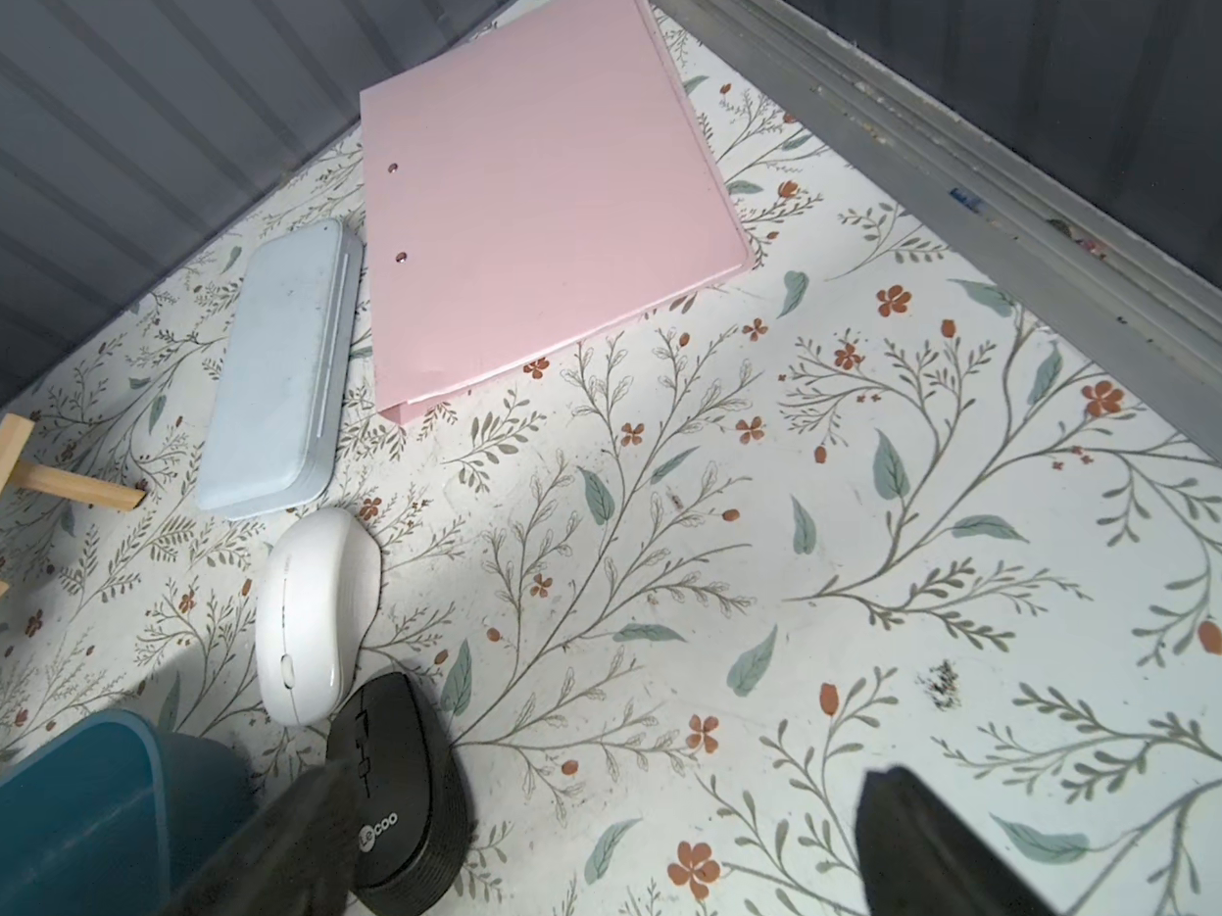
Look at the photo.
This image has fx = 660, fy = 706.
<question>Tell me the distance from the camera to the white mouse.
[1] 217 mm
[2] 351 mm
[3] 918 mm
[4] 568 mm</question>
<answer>[2] 351 mm</answer>
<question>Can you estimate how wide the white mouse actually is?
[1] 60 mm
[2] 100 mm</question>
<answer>[1] 60 mm</answer>
